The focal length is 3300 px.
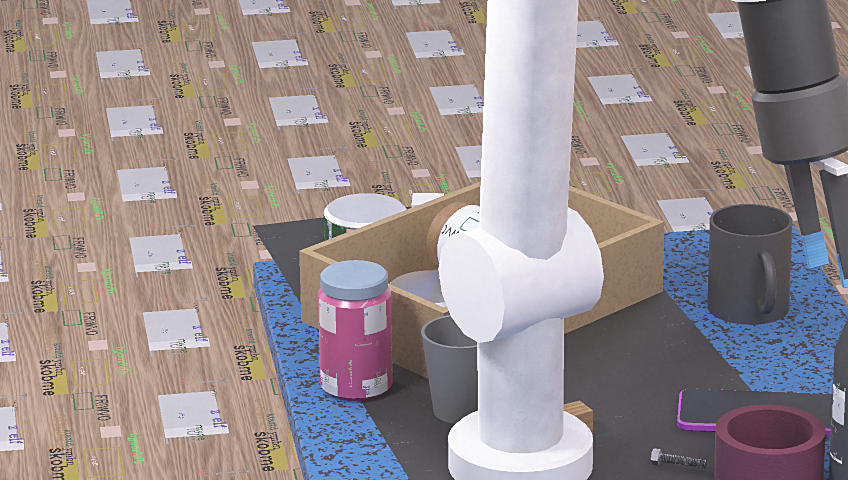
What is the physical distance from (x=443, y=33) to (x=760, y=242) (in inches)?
139.13

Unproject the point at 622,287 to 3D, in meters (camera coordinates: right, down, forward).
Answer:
(0.193, 0.046, 3.214)

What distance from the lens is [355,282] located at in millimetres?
3004

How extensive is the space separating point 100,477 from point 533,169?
227.0 centimetres

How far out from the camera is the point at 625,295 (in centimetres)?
322.1

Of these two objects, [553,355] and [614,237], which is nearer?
[553,355]

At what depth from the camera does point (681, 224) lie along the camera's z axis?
575.6 cm

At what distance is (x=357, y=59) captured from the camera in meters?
6.520

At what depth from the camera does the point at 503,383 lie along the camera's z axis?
2.848 meters

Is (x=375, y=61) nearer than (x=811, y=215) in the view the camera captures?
No

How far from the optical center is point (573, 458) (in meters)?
2.866

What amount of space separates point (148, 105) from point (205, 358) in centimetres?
112.7

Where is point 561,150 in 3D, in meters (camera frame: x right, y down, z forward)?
(0.115, -0.075, 2.763)

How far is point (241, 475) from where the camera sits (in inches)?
193.51

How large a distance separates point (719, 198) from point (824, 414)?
2.882 m

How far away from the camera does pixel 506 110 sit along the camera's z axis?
2.738 m

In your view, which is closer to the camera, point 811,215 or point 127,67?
point 811,215
